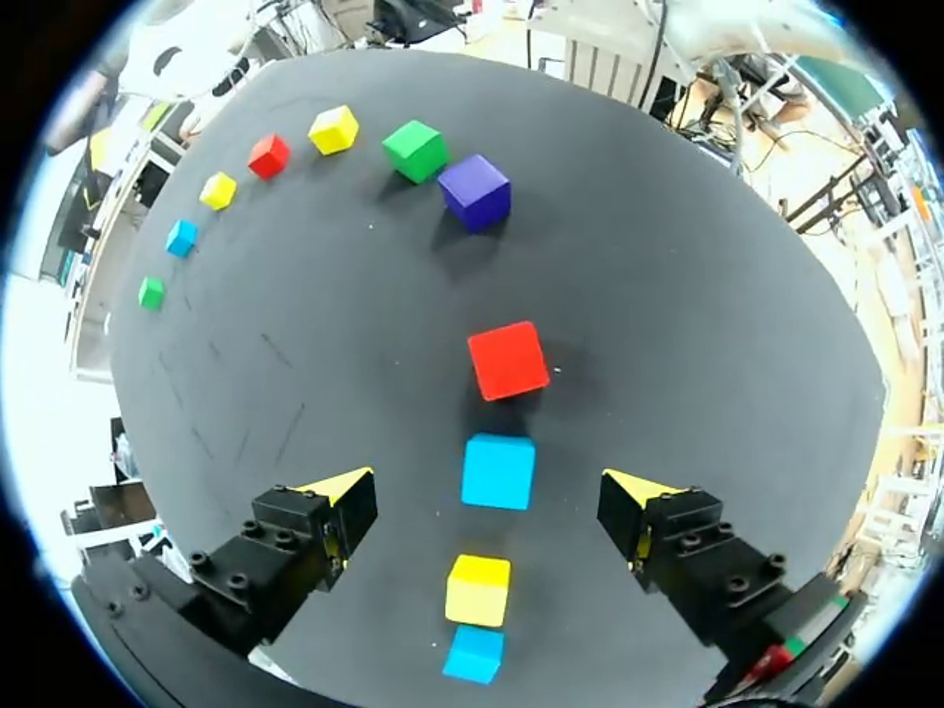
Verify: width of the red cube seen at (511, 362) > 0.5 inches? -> Yes
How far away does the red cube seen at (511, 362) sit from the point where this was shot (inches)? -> 5.3
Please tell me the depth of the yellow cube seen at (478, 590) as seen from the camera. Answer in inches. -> 4.9
